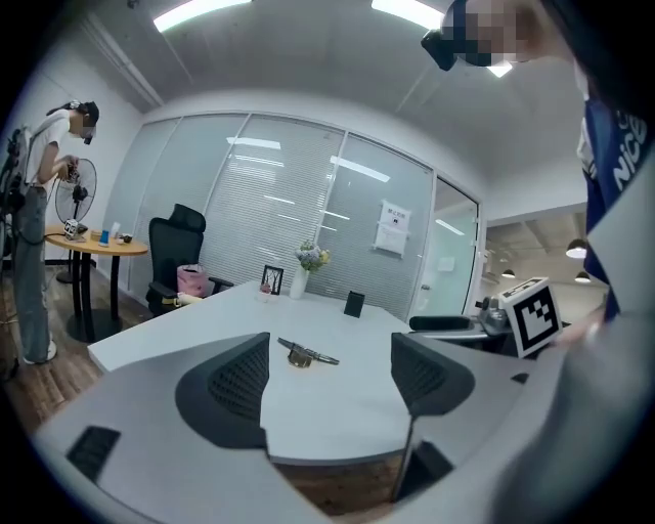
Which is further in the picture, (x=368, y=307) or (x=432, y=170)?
(x=432, y=170)

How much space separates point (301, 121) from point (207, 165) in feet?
3.452

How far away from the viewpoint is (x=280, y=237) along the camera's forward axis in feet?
4.131

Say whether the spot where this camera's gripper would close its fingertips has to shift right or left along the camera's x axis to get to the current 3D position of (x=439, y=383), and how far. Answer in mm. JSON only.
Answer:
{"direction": "right", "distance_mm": 33}

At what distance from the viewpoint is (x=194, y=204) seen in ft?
3.736

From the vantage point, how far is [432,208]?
144.1 cm

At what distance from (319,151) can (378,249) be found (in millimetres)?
1085

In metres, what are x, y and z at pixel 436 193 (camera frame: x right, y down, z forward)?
(1.250, -0.807, 1.533)

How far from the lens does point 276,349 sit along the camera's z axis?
0.347 m

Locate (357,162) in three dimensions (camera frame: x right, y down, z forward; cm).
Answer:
(26.6, -98.0, 135.1)

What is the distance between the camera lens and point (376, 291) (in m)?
1.386

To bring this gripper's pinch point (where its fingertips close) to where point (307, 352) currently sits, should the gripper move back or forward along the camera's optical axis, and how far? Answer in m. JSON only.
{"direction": "forward", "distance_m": 0.221}

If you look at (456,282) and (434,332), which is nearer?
(434,332)

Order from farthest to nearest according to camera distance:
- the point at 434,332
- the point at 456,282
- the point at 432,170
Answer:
1. the point at 456,282
2. the point at 432,170
3. the point at 434,332

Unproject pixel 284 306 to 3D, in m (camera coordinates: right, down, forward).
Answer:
(-0.213, 0.205, 0.681)

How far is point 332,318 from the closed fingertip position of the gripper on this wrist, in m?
0.605

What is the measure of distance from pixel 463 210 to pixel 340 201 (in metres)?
1.703

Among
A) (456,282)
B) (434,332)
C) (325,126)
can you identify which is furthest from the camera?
(456,282)

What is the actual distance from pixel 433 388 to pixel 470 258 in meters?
2.406

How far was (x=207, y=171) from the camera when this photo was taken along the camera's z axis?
1.144 metres

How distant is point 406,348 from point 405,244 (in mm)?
1534

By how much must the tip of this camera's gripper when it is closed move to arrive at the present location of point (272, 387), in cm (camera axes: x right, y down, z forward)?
(-11.1, 17.2, 11.4)

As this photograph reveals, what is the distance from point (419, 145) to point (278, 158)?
160.7 cm

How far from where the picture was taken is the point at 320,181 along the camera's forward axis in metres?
1.298

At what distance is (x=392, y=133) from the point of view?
140.2cm

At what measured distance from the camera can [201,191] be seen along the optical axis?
114.3cm

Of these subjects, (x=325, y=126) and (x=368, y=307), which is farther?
(x=325, y=126)
